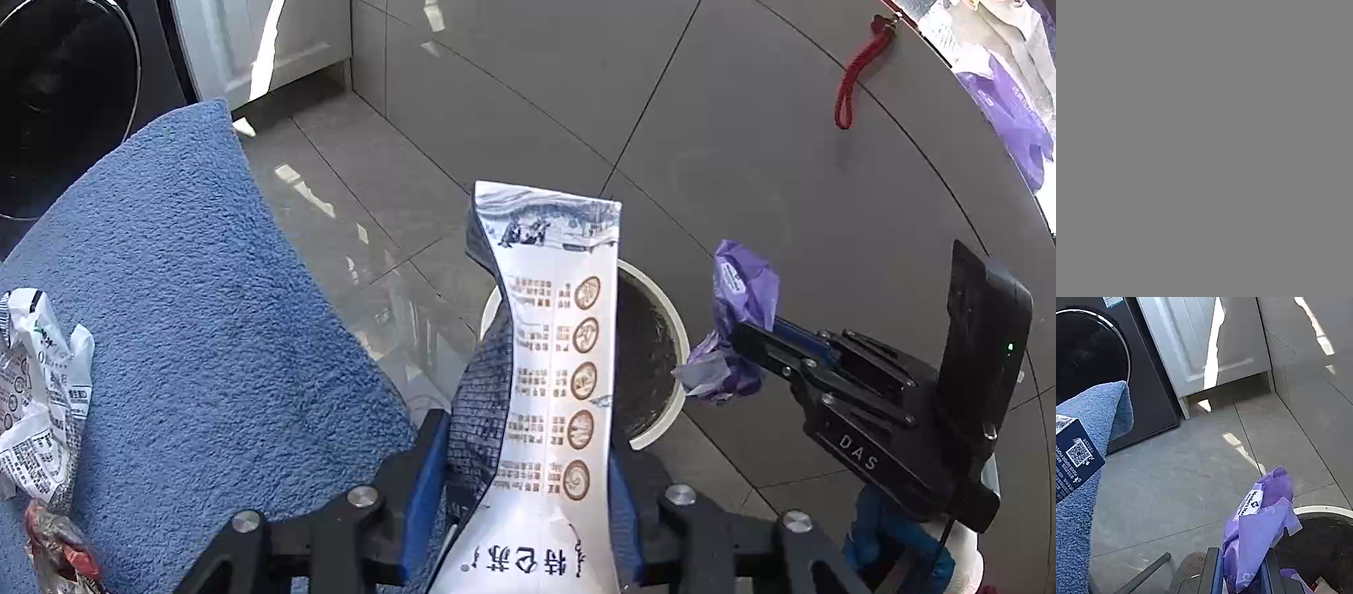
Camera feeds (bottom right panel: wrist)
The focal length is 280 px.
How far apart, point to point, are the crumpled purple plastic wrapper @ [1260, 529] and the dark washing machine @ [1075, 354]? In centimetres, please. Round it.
Looks like 103 cm.

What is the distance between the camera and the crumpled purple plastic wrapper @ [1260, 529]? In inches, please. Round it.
4 in.

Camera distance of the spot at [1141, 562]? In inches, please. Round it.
It's about 29 in away.

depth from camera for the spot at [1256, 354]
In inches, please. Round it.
About 42 in.

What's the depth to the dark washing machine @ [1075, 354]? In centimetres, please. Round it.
The camera is 92 cm from the dark washing machine @ [1075, 354].

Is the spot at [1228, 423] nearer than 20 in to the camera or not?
No

